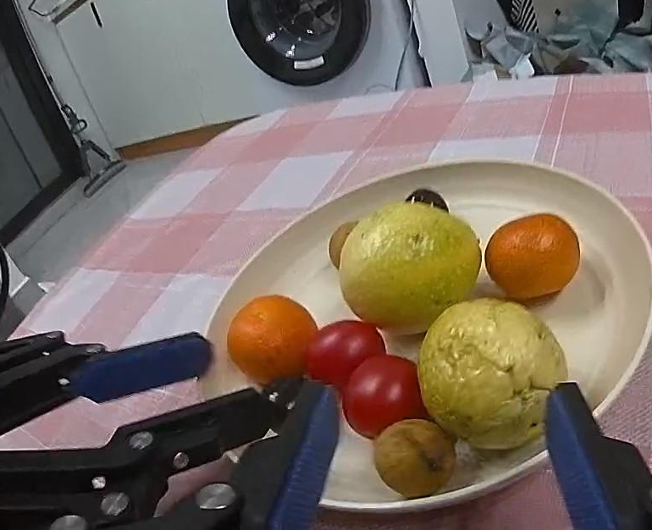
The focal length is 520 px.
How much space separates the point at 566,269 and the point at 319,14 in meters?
1.541

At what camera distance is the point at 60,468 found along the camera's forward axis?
0.394 ft

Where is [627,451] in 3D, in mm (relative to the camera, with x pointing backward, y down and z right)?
(-81, 36, 55)

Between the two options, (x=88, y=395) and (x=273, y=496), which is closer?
(x=273, y=496)

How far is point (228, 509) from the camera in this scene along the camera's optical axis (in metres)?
0.078

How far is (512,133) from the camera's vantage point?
0.338m

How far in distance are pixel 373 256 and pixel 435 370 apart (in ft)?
0.190

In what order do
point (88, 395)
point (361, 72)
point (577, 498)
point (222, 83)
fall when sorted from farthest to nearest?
point (222, 83)
point (361, 72)
point (88, 395)
point (577, 498)

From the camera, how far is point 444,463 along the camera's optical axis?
5.79 inches

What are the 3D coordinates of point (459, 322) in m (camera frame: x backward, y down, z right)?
(-0.153, 0.017, 0.040)

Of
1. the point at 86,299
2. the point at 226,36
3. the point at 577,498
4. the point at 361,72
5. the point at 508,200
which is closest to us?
the point at 577,498

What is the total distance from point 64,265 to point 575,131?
74.37 inches

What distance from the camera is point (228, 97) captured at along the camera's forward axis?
6.088ft

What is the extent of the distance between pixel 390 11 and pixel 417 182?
1.167 metres

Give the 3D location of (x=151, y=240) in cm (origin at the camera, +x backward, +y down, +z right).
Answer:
(-42.6, -2.1, -15.0)

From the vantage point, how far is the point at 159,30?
5.904ft

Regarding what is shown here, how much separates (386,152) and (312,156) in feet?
0.245

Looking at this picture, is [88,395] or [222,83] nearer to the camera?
[88,395]

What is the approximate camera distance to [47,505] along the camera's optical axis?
10.6cm

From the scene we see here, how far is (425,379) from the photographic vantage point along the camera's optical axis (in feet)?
0.498

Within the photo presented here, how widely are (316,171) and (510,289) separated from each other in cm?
23.3

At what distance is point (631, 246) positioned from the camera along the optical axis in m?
0.182

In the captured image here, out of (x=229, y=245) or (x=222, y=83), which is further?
(x=222, y=83)
